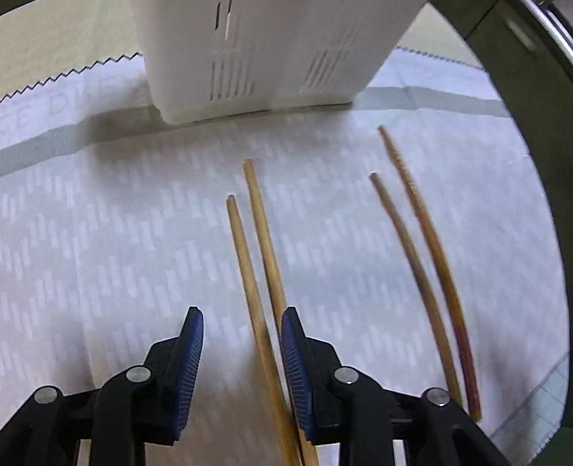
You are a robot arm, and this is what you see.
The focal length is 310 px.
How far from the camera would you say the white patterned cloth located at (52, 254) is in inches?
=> ~5.2 inches
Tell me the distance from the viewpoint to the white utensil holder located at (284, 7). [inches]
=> ~4.0 inches
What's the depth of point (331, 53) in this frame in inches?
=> ~5.6 inches
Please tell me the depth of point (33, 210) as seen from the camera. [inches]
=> ~5.2 inches
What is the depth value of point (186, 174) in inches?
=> ~6.4 inches
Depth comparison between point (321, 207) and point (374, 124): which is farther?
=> point (374, 124)
